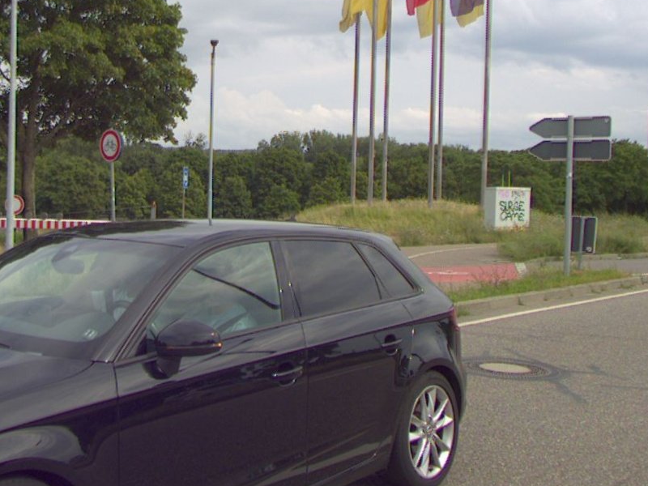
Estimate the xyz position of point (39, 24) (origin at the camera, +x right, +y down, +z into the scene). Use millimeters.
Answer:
(-9308, -6944, 25029)

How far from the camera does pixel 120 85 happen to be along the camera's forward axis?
2715 cm

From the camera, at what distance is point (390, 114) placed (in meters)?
54.7

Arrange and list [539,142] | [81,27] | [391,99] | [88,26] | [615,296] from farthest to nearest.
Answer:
[391,99] > [88,26] > [81,27] > [539,142] > [615,296]

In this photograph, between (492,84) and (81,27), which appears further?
(492,84)

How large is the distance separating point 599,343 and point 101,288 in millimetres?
6552

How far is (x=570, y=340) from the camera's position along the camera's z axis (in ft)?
31.5

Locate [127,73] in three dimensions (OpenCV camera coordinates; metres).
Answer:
(-7.47, -6.25, 29.85)

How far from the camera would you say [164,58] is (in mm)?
26300

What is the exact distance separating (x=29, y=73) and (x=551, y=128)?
20.2 m

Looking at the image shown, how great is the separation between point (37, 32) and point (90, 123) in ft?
37.1

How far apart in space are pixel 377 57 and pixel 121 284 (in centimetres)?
4522

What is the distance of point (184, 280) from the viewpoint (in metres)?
4.50

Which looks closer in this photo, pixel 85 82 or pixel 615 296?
pixel 615 296

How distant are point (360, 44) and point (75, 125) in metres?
23.7

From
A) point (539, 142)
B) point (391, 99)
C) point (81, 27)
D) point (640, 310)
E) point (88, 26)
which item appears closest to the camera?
point (640, 310)

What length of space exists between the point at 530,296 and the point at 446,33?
43266mm

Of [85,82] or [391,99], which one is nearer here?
[85,82]

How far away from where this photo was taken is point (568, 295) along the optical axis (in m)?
12.8

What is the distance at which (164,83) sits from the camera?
26.9 metres

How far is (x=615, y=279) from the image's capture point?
1670 cm

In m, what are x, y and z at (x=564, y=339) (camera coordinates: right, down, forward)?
(2.52, 0.99, 9.61)

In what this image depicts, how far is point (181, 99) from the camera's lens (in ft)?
93.6
